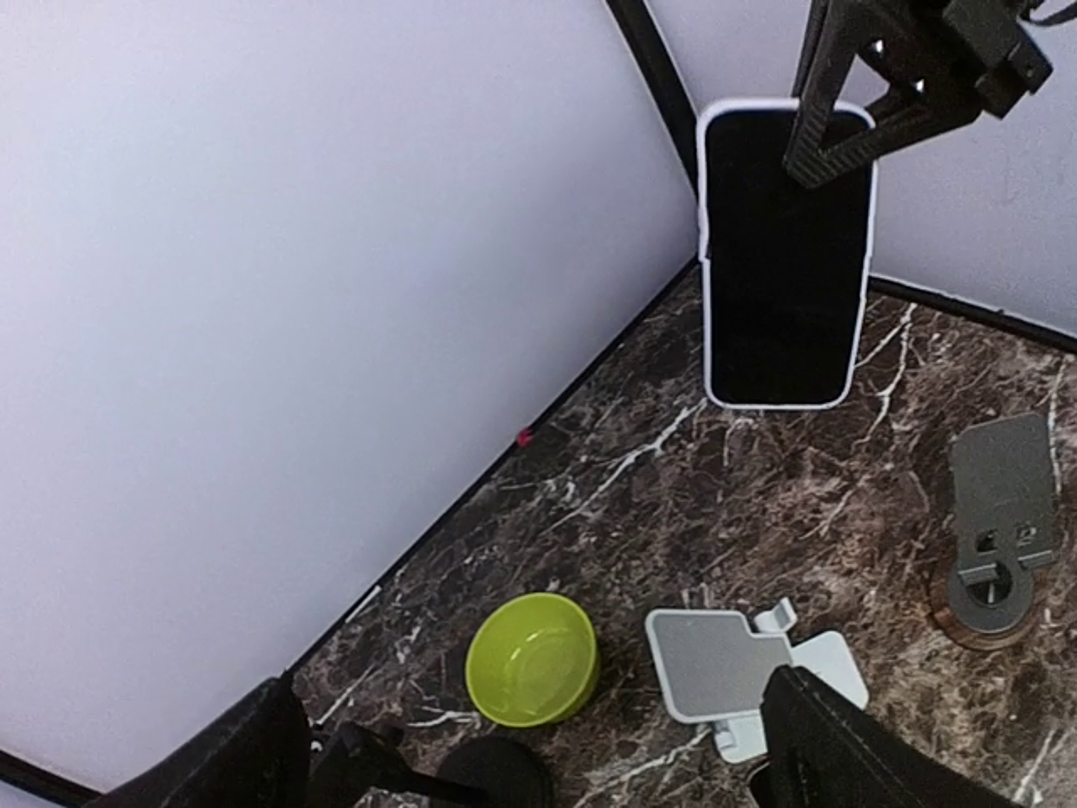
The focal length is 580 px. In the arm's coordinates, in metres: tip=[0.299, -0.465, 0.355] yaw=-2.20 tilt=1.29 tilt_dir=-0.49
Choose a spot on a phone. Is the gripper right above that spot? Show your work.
Phone: at (790, 255)
Going straight down, the gripper lands: below the picture
Offset right in the picture ≈ 0.099 m
Offset up in the picture ≈ 0.176 m
Picture right, in the arm's axes = (cos(yaw), sin(yaw)) = (cos(-2.20), sin(-2.20)) = (-0.589, -0.808)
Picture up, in the arm's axes = (-sin(yaw), cos(yaw)) = (0.808, -0.589)
Move = offset right × picture right + offset up × picture up = 0.099 × (-0.589, -0.808) + 0.176 × (0.808, -0.589) = (0.084, -0.184) m
New position = tip + move = (0.299, -0.465) + (0.084, -0.184) = (0.383, -0.649) m
Length of the move = √(0.084² + (-0.184)²) = 0.202 m
Lined up (within 0.02 m)? 0.202 ≥ 0.02, so no
